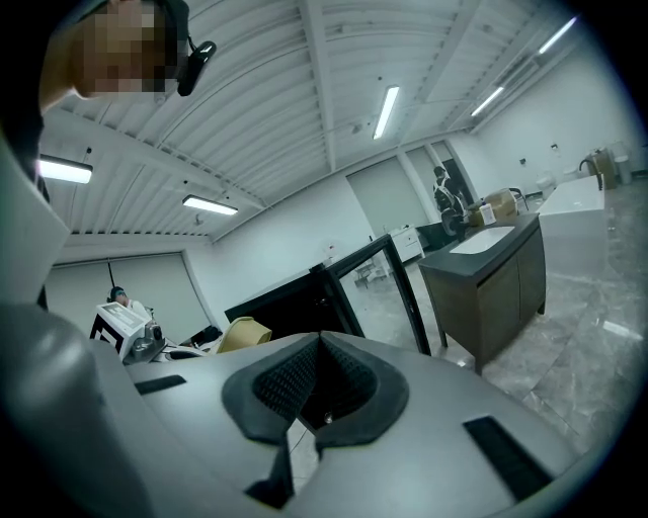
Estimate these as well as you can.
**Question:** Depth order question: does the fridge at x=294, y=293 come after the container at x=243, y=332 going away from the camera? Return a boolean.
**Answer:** True

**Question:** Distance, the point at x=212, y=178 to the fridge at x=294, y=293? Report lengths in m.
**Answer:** About 2.612 m

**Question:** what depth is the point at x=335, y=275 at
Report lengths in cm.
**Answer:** About 36.6 cm

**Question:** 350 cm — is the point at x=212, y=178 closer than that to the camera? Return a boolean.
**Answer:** True

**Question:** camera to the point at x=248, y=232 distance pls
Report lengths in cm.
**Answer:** About 383.4 cm

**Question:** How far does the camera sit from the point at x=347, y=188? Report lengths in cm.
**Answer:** About 359.6 cm

